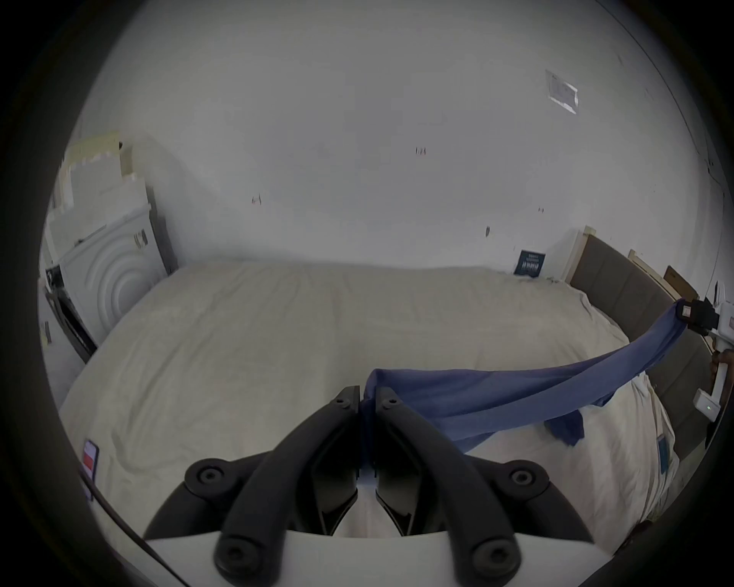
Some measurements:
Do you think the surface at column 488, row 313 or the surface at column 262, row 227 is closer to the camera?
The surface at column 488, row 313

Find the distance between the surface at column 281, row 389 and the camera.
~0.378 metres

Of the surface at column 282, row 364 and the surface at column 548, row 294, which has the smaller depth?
The surface at column 282, row 364

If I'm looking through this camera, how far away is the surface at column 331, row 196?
~0.761 metres

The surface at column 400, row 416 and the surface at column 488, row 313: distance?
~0.645 metres

